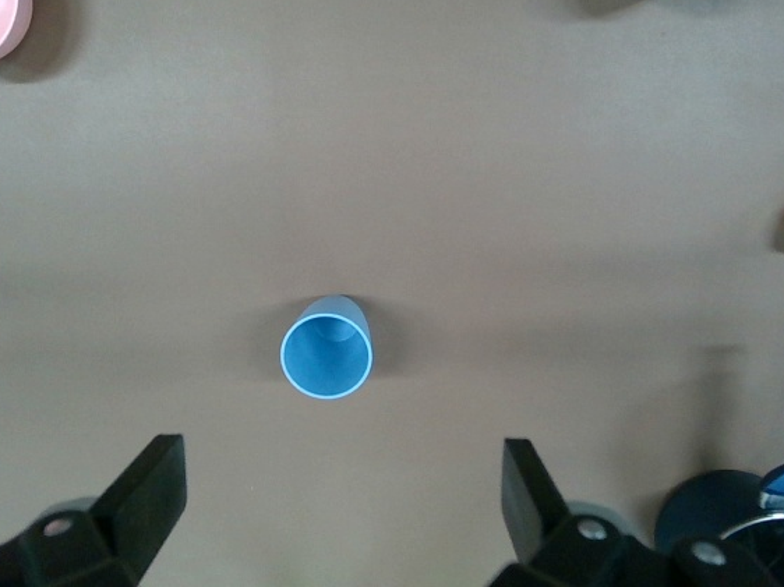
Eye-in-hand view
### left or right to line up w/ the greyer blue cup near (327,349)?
left

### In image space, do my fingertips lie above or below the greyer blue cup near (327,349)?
below

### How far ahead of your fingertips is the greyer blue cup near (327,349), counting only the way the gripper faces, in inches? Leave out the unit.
14.7

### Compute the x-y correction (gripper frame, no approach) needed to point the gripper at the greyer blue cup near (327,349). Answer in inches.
left by 1.7 / down by 3.1

